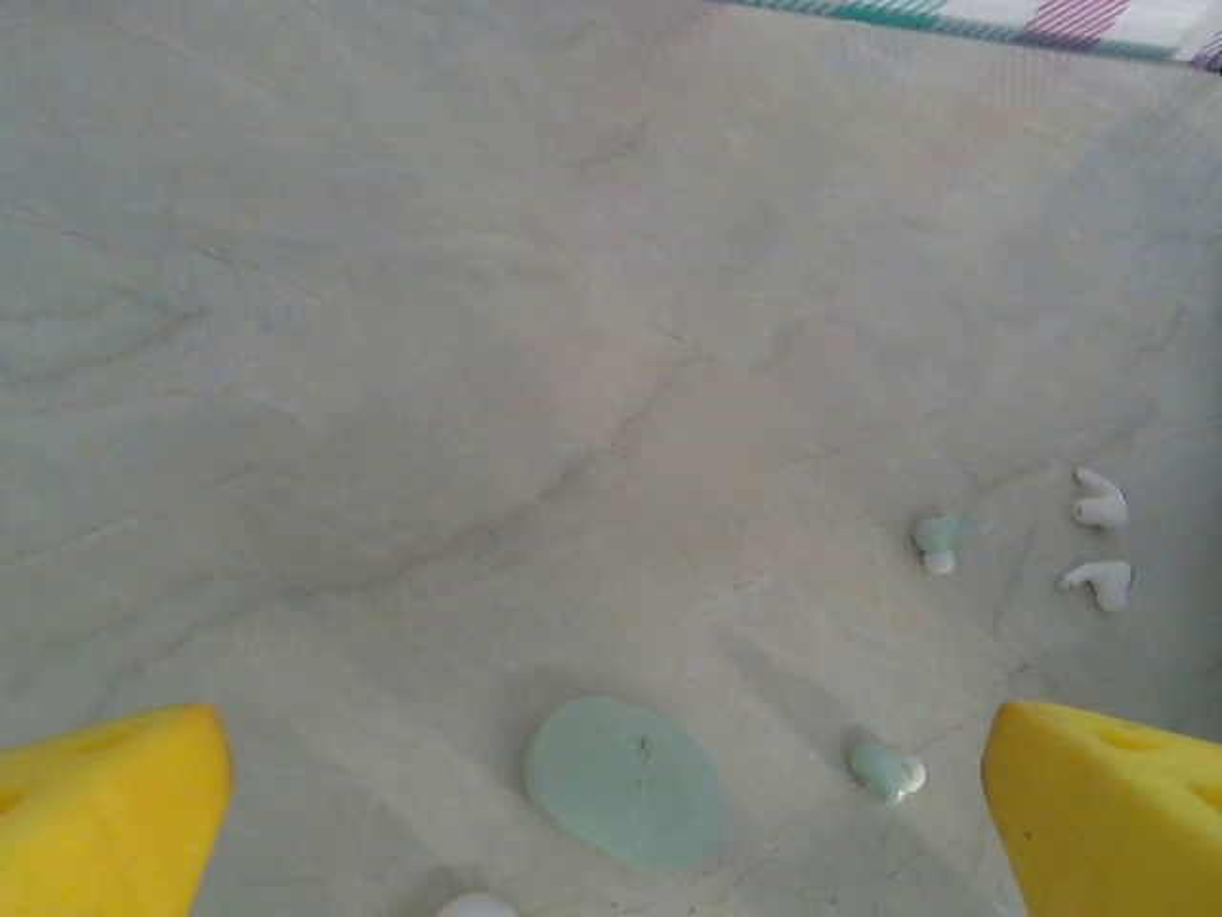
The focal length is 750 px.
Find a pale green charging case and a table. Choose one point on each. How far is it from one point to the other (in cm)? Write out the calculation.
Pale green charging case: at (625, 780), depth ≈ 21.8 cm
Table: at (382, 344), depth ≈ 29.3 cm
Gap across the image ≈ 16.6 cm
Depth gap = 29.3 - 21.8 = 7.5 cm
Straight-line distance = √(gap across the image² + depth gap²) = √(16.6² + 7.5²) = 18.2 cm
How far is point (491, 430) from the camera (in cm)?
28.8
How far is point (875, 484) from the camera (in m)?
0.327
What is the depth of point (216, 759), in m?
0.094
